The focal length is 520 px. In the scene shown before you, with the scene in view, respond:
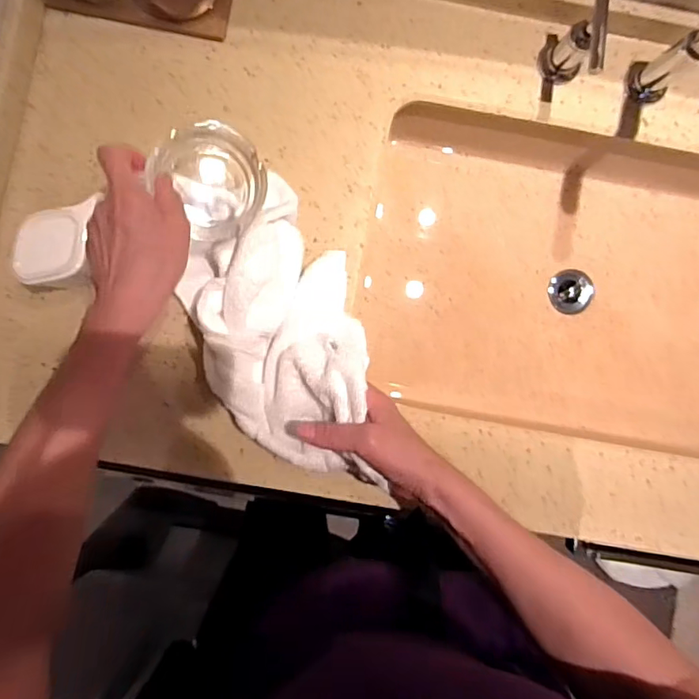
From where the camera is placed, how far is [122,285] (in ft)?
1.277

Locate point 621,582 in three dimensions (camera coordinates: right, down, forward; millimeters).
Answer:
(695, 584, 1412)

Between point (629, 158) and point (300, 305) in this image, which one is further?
point (629, 158)

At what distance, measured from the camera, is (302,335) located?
52.0 centimetres

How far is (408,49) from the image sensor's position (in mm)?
560

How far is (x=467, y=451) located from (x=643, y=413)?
299 millimetres

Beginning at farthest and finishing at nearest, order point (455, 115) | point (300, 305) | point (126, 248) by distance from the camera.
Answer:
point (455, 115) → point (300, 305) → point (126, 248)

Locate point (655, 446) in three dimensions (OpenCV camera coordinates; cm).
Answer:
(41.3, 12.5, 72.4)

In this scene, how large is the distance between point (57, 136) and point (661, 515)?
798 millimetres

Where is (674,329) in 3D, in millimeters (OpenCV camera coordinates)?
(447, -33, 721)

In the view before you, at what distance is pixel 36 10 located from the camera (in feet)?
1.703

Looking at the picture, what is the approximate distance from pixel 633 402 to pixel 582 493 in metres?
0.192

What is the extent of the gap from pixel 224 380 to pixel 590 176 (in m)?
0.560

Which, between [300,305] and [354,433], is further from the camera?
[300,305]

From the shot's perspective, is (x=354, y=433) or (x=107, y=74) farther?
(x=107, y=74)

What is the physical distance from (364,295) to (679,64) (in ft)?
1.442

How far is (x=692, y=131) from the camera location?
0.590 metres

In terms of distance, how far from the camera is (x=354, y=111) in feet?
1.855

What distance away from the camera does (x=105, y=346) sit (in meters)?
0.377

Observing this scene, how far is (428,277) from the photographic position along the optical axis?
2.288 feet

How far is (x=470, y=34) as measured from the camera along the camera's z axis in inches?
22.38

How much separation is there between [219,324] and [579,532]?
0.460 metres

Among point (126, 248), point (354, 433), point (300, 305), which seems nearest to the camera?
point (126, 248)
